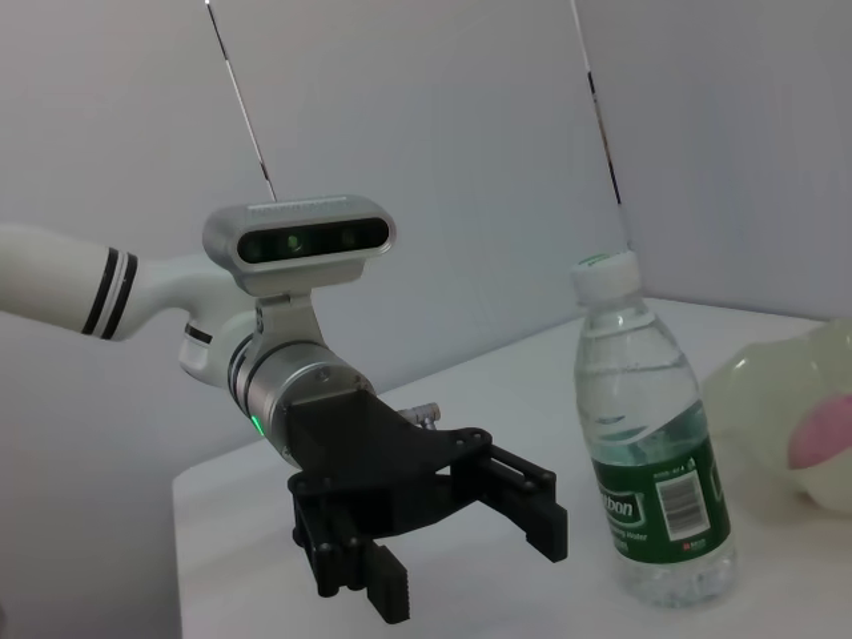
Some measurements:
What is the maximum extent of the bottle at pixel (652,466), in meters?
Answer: 0.177 meters
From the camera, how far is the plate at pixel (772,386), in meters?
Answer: 0.538 meters
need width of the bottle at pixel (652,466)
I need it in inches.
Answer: 2.3 inches
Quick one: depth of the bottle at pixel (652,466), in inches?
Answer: 15.1 inches
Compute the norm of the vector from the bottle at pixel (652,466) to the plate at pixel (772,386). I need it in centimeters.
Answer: 19.8 centimeters
